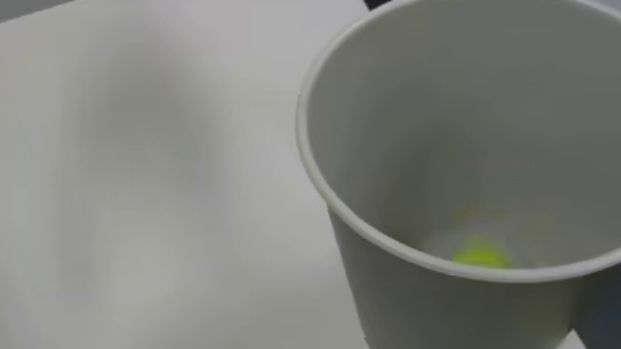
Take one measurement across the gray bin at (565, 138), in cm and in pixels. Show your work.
True size ≈ 22.1 cm
Edge pixels: (352, 291), (618, 16)
Size in pixels = √((618 − 352)² + (291 − 16)²) = 383 px
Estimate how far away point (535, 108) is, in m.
0.425
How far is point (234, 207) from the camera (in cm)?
60.0
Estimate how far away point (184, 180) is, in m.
0.625
